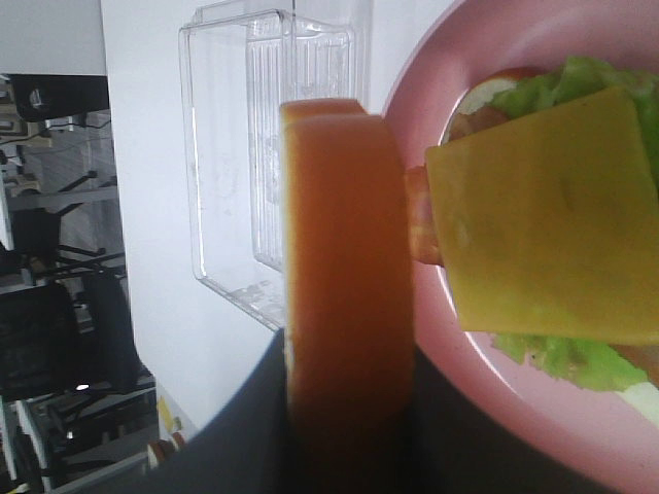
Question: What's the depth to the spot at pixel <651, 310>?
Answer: 0.157 meters.

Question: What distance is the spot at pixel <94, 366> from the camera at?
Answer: 2.280 meters.

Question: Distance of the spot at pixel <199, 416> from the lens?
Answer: 0.590 meters.

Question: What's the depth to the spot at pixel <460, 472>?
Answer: 0.063 meters.

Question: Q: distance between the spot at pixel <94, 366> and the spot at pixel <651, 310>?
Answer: 2.475 meters.

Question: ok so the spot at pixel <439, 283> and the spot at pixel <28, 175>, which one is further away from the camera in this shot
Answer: The spot at pixel <28, 175>.

